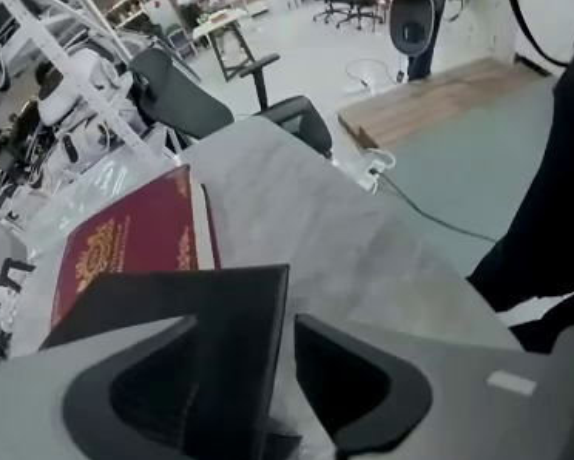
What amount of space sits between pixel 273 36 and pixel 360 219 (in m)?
4.515

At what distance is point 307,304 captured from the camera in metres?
0.190

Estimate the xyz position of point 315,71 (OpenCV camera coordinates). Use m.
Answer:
(0.373, -1.754, 2.287)

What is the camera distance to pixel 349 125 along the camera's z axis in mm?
1542

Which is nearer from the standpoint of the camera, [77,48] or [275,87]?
[77,48]

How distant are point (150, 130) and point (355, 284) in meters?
1.504

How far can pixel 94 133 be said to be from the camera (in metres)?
0.634

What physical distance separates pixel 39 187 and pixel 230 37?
438.8cm

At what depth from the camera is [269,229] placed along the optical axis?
23.4 centimetres

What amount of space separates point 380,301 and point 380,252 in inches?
1.61

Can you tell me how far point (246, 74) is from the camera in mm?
1120

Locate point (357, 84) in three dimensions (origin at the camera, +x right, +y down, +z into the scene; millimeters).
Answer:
(724, -1386, 2003)

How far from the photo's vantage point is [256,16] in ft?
13.899

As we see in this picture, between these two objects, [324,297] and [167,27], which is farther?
[167,27]

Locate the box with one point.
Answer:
[233,321]

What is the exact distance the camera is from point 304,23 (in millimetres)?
3239

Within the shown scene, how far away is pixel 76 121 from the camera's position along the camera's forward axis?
61.3cm

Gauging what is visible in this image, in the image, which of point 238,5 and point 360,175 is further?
point 238,5
